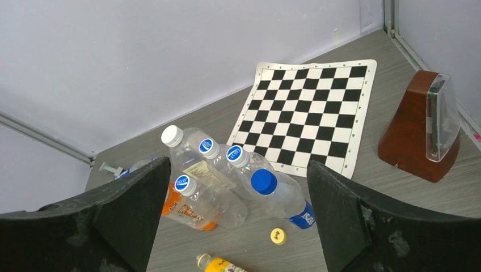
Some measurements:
With the gripper camera fixed, should the wooden metronome be shifted right or left to centre it horizontally?
A: right B: left
=> B: left
In the image, should the yellow cap @ [278, 234] move up or down to reach the wooden metronome?
A: up B: down
=> A: up
Does moving the blue cap @ [262, 179] to where the yellow cap @ [278, 234] is mean moving it farther from the camera or closer to the camera?
A: farther B: closer
=> A: farther
Seen from the wrist camera, is moving the wooden metronome toward the yellow cap @ [278, 234] a move to the right or to the left?
A: left B: right
=> A: left
Imagine someone sliding the wooden metronome over to the blue cap @ [262, 179]. Right or left, in the image?
A: left B: right
=> A: left
